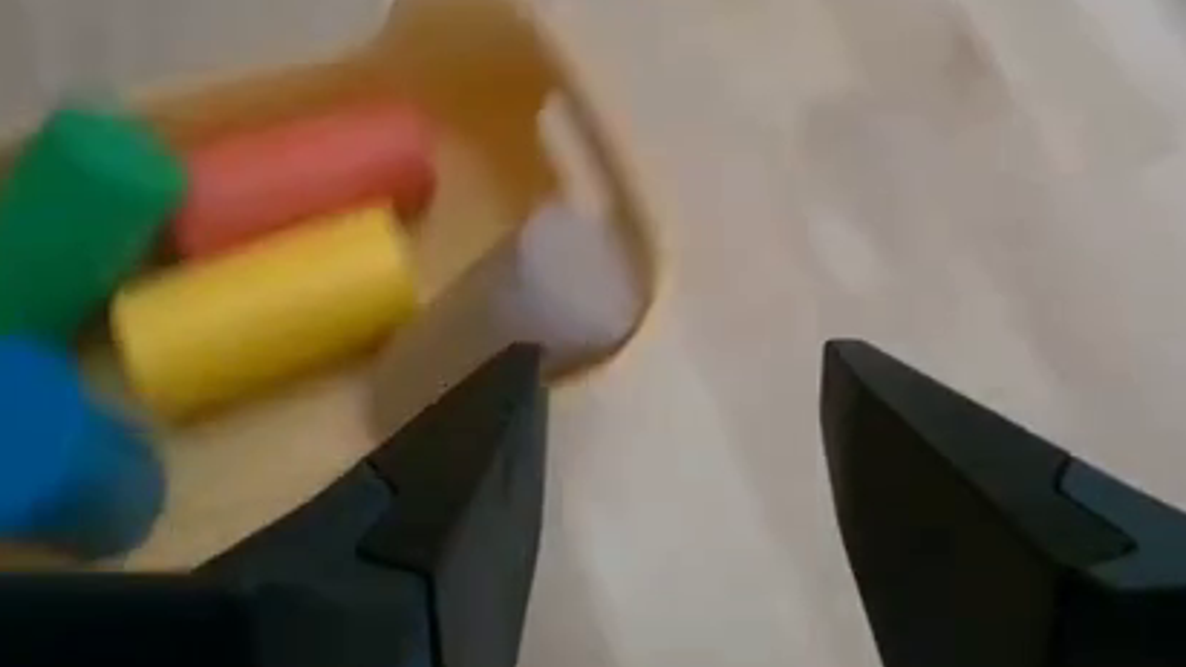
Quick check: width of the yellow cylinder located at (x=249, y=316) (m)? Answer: 0.029 metres.
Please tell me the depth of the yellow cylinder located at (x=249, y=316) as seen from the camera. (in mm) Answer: 196 millimetres.
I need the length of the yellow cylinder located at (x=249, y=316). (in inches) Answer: 2.4 inches.
